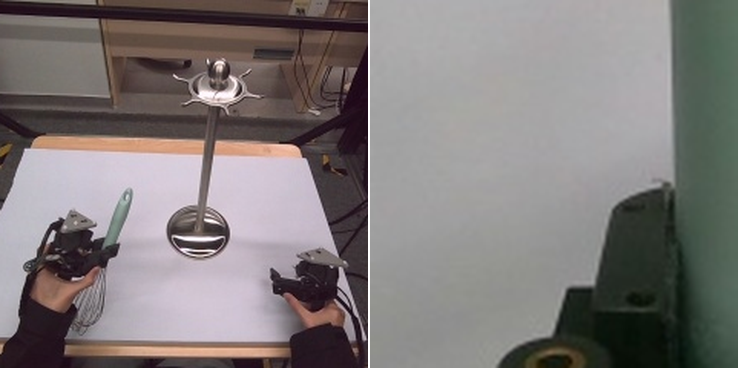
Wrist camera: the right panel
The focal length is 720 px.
| depth reading for pixel [457, 286] | 8.9 inches |
| pixel [527, 47] distance from pixel [457, 286] | 3.9 inches |
| pixel [388, 316] distance to camera | 8.7 inches |
| pixel [371, 130] observed depth | 10.1 inches |
